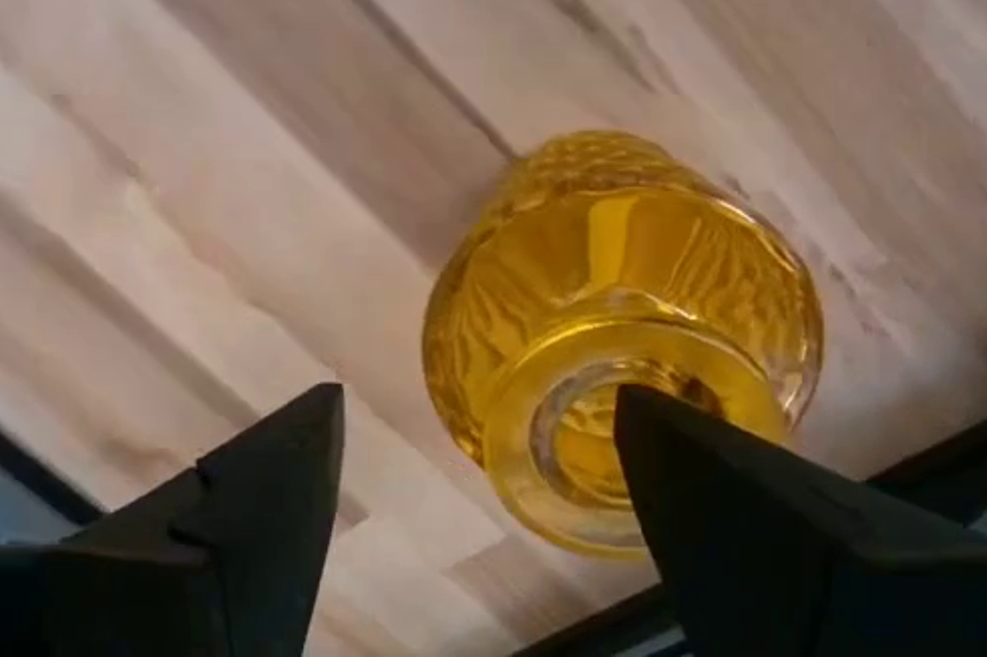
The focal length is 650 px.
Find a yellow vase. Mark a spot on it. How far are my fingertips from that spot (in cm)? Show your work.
Where the fingertips would meet: pixel (490, 406), depth ≈ 10.9 cm
Yellow vase: pixel (620, 282), depth ≈ 10.4 cm
Forward = object depth - fingertip depth = 10.4 - 10.9 = -0.5 cm
Right of the fingertips ≈ 2.0 cm
Down from the fingertips ≈ -2.1 cm
Distance = √(forward² + right² + down²) = √((-0.5)² + 2.0² + (-2.1)²) = 2.9 cm
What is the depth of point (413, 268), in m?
0.204
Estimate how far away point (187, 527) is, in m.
0.060
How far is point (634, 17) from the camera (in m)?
0.164
